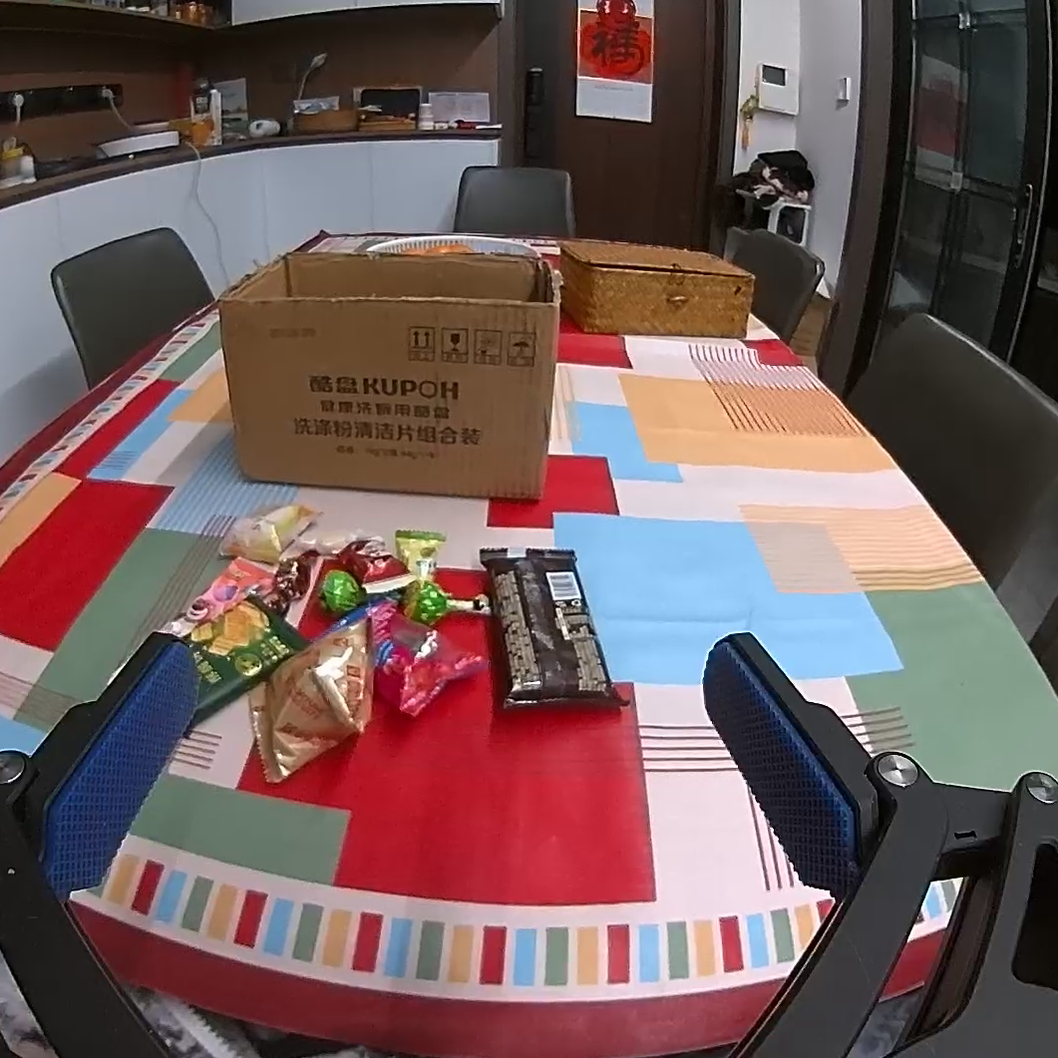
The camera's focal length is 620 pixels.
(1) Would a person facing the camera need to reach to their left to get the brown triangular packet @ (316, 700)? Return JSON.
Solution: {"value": "no"}
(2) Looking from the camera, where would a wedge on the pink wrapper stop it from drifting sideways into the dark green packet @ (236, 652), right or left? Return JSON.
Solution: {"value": "left"}
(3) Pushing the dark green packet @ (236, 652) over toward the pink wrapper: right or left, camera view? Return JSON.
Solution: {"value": "right"}
